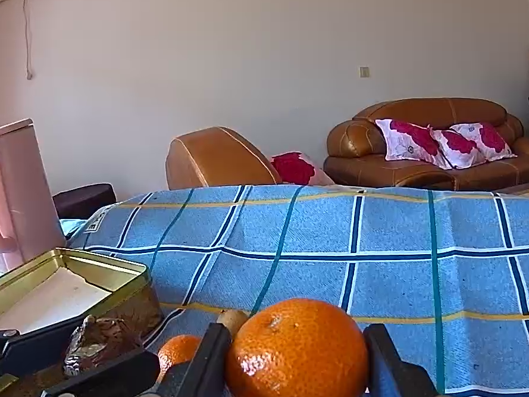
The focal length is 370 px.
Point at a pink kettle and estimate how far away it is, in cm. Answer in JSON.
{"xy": [16, 213], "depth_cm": 41.6}
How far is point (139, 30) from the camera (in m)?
2.06
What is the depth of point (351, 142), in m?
2.51
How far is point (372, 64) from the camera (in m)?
2.72
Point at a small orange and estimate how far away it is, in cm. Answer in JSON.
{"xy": [178, 348], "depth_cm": 21.8}
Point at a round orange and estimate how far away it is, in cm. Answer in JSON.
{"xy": [297, 362], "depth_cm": 9.4}
